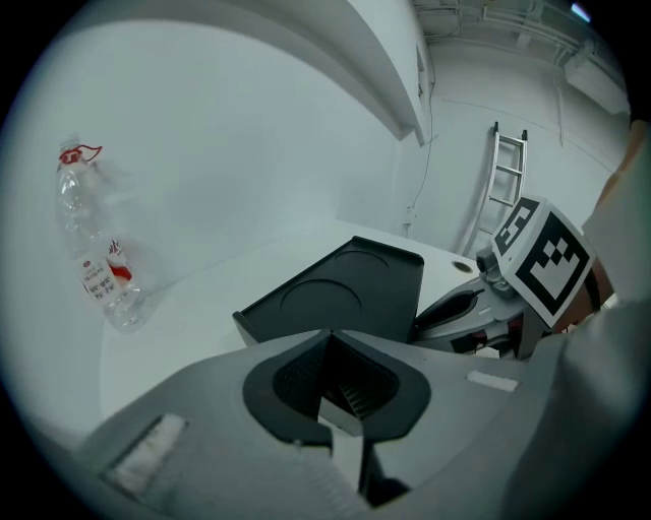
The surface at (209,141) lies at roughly 20.9 cm from the camera.
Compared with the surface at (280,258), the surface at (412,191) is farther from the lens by 111.4 cm.
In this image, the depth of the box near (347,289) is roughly 17.4 cm.
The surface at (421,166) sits 134.8 cm from the camera.
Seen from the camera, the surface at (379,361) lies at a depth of 6.2 cm.
